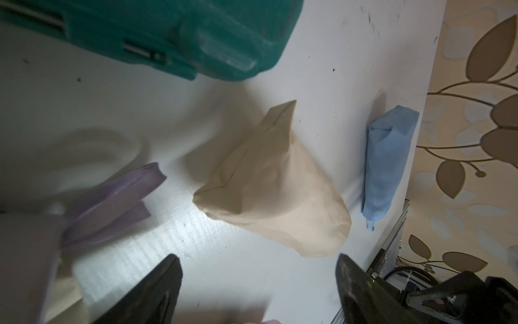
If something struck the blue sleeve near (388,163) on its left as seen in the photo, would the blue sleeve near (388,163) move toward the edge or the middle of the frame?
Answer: The edge.
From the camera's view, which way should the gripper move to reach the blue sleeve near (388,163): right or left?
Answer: Right.
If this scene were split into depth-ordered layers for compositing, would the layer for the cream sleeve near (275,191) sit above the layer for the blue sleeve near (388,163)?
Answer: Yes.
